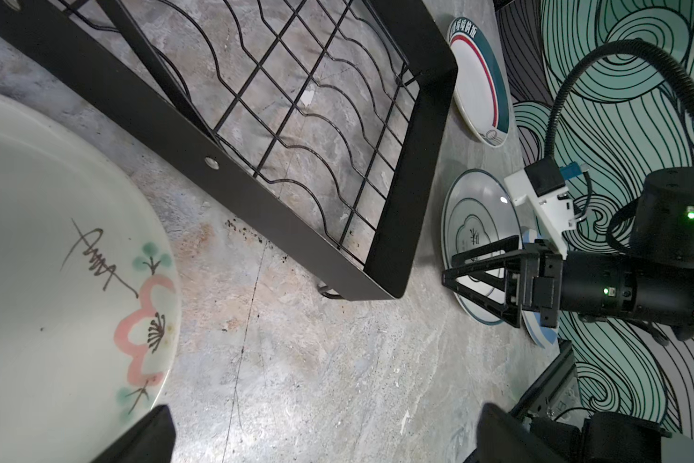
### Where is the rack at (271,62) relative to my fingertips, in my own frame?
left by 43 mm, up by 91 mm and forward by 240 mm

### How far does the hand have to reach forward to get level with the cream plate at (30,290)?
69 mm

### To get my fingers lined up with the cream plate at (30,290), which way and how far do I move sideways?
left by 145 mm

